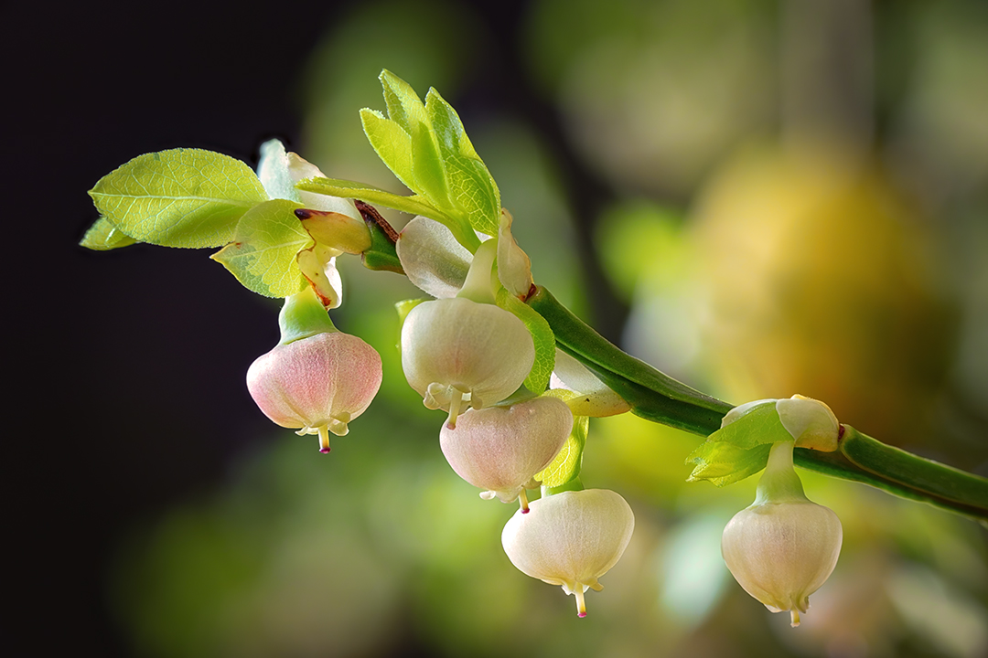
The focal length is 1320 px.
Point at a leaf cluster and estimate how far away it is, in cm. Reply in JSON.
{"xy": [424, 164], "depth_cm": 5.7}
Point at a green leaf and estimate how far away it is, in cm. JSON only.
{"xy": [177, 196], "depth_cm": 5.7}
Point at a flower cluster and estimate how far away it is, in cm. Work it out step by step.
Pixel: (501, 408)
Edge pixels: (421, 218), (584, 615)
Apparent span = √((584 - 421)² + (615 - 218)²) = 429 px
Physical span ≈ 1.8 cm
Depth = focal length × physical span / apparent span = 1320 × 1.8 / 429 = 5.5 cm
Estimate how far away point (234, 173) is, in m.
0.06
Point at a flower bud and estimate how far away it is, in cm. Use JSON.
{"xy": [781, 540], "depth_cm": 5.6}
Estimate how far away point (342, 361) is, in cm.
5.6
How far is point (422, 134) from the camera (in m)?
0.06
